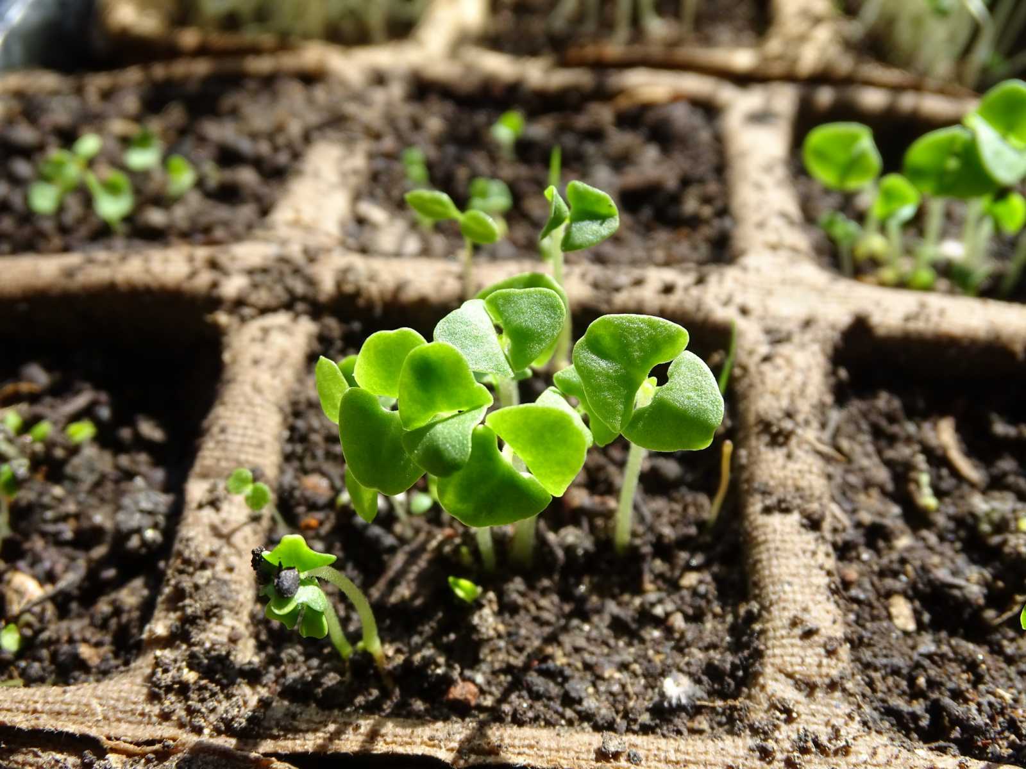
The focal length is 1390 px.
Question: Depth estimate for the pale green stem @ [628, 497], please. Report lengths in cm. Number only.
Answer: 13.5

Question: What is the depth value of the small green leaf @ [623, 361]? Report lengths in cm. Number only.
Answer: 11.5

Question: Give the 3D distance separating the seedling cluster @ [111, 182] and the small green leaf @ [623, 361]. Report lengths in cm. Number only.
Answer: 9.1

